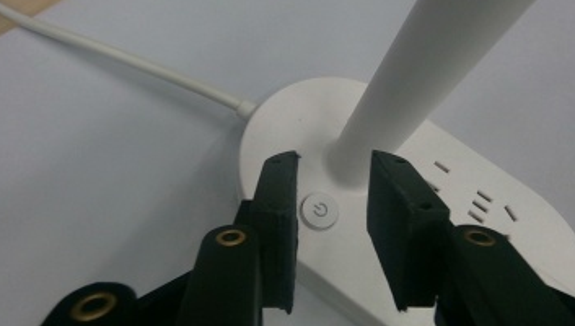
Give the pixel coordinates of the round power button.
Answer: column 320, row 211
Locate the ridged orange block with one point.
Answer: I can't see the ridged orange block here.
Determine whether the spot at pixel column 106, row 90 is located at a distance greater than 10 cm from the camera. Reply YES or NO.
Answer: YES
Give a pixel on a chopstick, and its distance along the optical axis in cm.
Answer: I can't find the chopstick in this picture.
